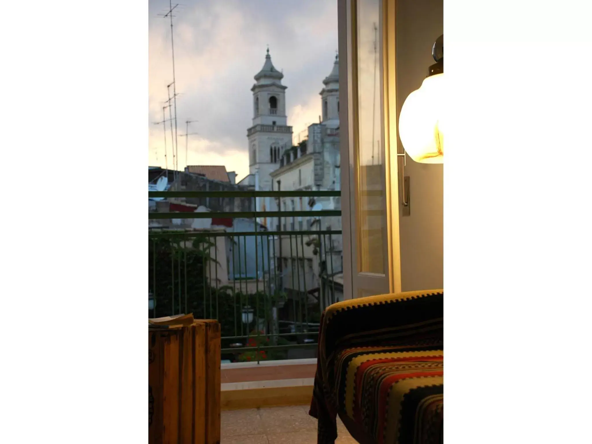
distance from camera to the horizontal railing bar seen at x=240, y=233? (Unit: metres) 5.00 metres
